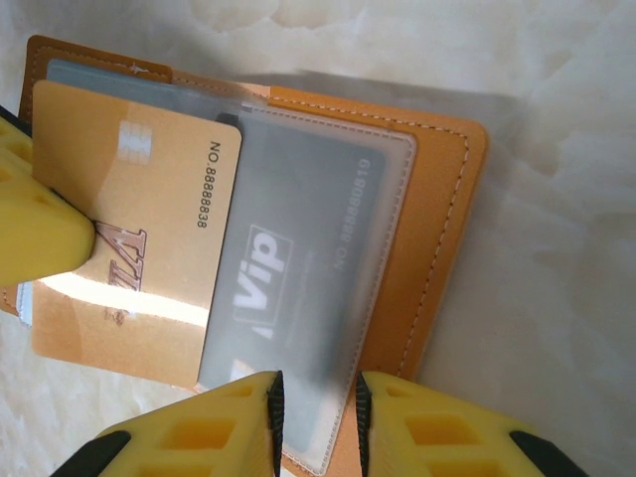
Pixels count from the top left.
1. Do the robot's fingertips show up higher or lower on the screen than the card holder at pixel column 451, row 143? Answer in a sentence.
The robot's fingertips are lower in the image.
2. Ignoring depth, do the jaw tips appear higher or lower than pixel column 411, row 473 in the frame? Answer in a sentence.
The jaw tips are higher in the frame.
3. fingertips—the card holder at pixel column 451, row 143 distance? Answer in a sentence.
Right now, the card holder at pixel column 451, row 143 is 0.064 meters from the gripper tips.
